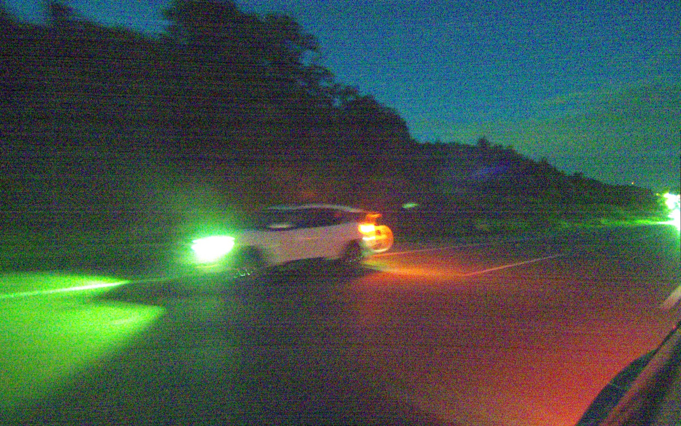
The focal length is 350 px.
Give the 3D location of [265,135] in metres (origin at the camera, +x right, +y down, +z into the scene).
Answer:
(-4.98, -4.97, 24.92)

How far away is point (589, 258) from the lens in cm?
1118

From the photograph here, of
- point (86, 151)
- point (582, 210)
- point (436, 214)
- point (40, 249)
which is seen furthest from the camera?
point (582, 210)

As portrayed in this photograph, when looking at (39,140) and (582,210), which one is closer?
(39,140)

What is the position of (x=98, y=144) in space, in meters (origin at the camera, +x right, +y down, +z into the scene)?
(-11.53, -3.01, 17.12)

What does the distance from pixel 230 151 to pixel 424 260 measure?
19.4 metres

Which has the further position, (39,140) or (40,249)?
(39,140)

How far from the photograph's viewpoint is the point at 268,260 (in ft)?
23.3

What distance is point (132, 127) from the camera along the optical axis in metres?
20.3

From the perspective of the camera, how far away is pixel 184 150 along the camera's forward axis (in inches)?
861

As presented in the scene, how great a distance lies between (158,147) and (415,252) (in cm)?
1418

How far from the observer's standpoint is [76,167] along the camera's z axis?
14485 millimetres

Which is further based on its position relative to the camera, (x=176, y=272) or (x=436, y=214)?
(x=436, y=214)

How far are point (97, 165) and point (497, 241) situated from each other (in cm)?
1872

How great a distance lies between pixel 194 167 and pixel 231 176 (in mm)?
1957

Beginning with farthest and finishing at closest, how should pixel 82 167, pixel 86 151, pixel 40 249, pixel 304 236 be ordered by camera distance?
pixel 86 151 → pixel 82 167 → pixel 40 249 → pixel 304 236

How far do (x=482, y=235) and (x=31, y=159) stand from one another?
72.4ft

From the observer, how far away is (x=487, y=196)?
36.7 metres

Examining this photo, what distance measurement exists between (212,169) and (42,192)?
26.3ft

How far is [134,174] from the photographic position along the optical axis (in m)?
15.6

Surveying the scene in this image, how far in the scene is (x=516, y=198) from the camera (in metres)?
40.9

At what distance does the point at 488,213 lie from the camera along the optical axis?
3132 centimetres

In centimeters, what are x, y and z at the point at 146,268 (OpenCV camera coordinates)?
(-484, 145, 898)
